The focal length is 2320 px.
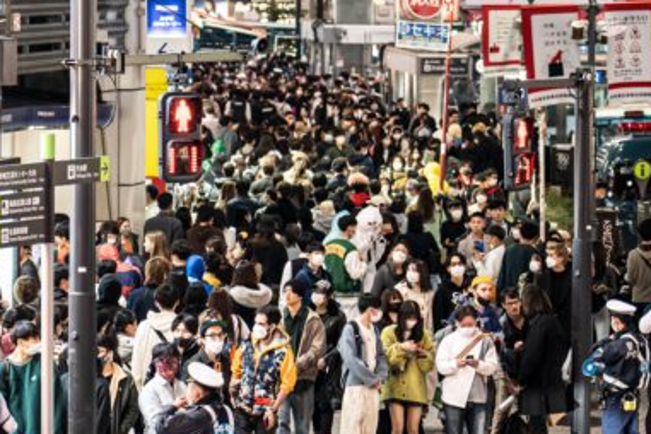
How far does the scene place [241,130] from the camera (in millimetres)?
41898

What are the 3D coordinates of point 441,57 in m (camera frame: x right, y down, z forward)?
(2.05, -2.82, 40.93)

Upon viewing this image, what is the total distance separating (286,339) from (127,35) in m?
14.1

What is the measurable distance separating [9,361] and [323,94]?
111ft

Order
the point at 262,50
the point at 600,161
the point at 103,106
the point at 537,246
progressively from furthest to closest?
the point at 262,50 → the point at 600,161 → the point at 103,106 → the point at 537,246

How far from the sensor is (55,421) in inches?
718

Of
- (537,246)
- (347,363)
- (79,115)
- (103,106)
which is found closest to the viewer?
(79,115)

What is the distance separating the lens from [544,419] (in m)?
22.3

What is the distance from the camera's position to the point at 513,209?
36.8m

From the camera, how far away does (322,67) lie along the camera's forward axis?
79911 millimetres

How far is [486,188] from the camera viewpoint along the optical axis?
33328mm

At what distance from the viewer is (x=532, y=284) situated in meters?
22.5

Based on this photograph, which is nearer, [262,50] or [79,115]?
[79,115]

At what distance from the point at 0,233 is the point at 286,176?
1676 cm

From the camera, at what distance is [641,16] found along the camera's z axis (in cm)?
2454

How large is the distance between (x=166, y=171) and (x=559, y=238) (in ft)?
14.3

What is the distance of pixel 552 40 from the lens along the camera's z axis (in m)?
24.2

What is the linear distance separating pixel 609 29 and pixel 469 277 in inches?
123

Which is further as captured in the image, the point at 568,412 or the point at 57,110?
the point at 57,110

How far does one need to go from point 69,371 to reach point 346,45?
194ft

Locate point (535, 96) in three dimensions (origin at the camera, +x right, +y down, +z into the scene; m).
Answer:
(2.09, -1.20, 23.03)

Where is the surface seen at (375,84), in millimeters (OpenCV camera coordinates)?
(1393, -3722, 65179)

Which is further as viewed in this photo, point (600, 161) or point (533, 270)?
point (600, 161)
